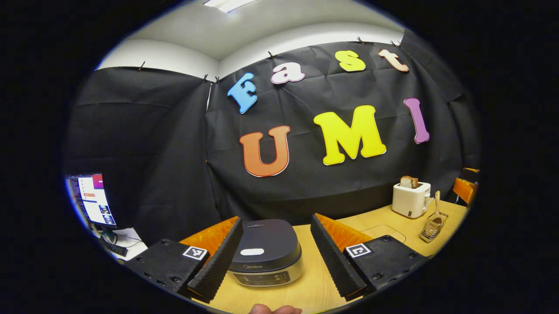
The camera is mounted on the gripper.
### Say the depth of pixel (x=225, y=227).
Approximately 11.8 cm.

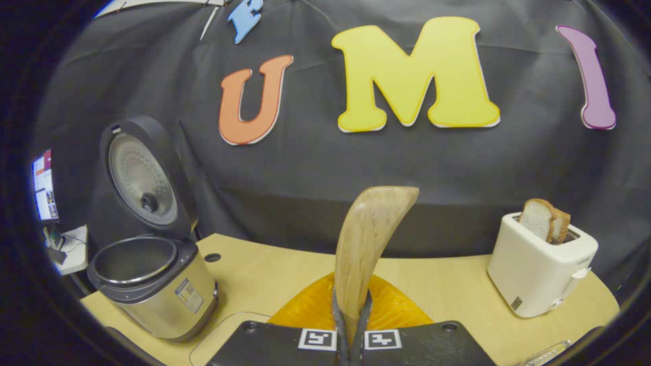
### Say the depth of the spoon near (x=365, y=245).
Approximately 9.1 cm.

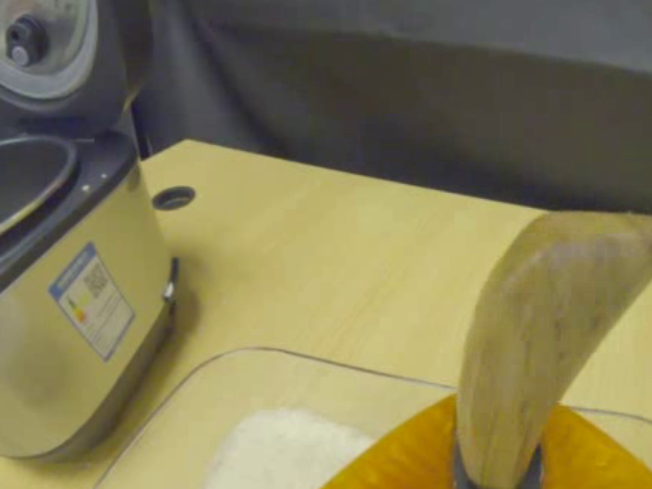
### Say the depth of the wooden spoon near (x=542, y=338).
Approximately 8.4 cm.

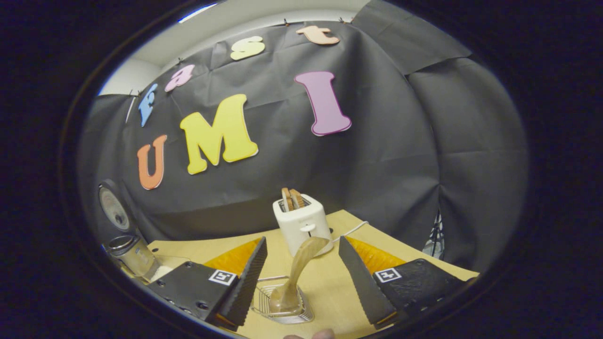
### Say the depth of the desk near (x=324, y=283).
Approximately 27.4 cm.

